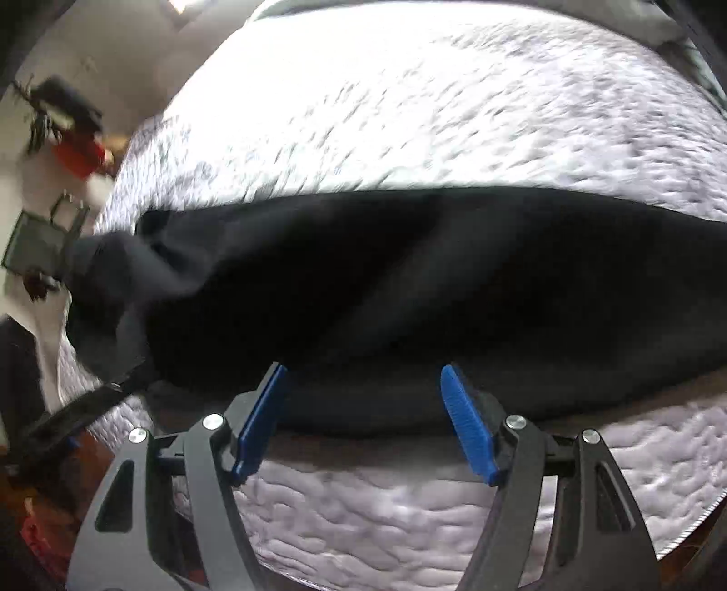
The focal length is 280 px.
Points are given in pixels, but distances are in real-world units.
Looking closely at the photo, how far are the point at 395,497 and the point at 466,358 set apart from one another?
3.68 inches

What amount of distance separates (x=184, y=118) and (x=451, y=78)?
2.070 ft

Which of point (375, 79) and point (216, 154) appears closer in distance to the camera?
point (375, 79)

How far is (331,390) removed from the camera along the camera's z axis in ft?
0.53

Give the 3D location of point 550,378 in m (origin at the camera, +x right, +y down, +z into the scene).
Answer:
(0.105, 0.045, 0.128)

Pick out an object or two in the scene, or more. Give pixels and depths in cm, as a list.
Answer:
- pants [432, 281]: 15.0 cm

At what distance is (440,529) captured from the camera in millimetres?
120

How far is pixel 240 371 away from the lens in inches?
7.10

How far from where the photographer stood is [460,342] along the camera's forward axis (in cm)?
14.9

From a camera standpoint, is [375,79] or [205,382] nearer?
[205,382]

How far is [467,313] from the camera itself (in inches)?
5.81

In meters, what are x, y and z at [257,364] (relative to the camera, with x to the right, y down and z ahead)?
(-0.073, 0.045, 0.178)

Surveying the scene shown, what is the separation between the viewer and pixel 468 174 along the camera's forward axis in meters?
0.18

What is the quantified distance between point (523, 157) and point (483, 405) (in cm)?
18.7

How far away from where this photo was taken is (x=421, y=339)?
0.15 m

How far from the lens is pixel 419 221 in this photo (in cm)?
15.6

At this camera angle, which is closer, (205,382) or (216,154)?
(205,382)

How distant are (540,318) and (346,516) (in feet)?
0.56
